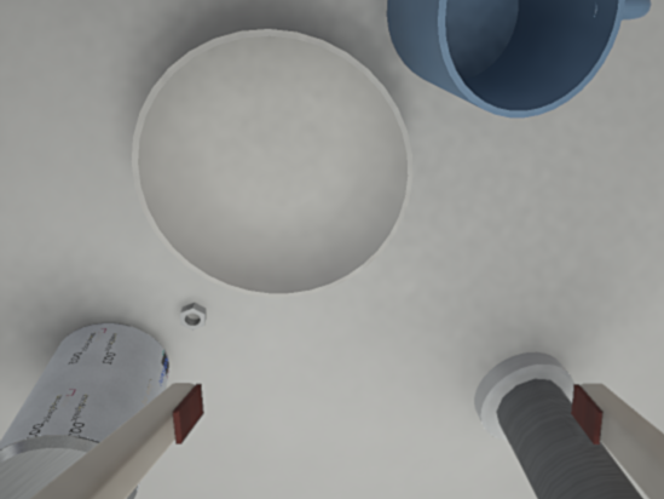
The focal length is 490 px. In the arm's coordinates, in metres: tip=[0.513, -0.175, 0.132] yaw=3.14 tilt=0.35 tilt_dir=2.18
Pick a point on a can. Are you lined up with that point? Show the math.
Can: at (79, 406)
Spot straight below the gripper: (321, 173)
Error right in the picture ≈ -0.144 m
Error up in the picture ≈ -0.096 m
Picture right, in the arm's axes = (cos(yaw), sin(yaw)) = (cos(3.14), sin(3.14)) = (-1.000, 0.002)
Picture up, in the arm's axes = (-sin(yaw), cos(yaw)) = (-0.002, -1.000)
Move = error right × picture right + error up × picture up = -0.144 × (-1.000, 0.002) + (-0.096) × (-0.002, -1.000) = (0.144, 0.096) m
New position = tip + move = (0.513, -0.175) + (0.144, 0.096) = (0.657, -0.079) m
Length of the move = √(0.144² + 0.096²) = 0.173 m
Lined up (within 0.02 m)? 0.173 ≥ 0.02, so no
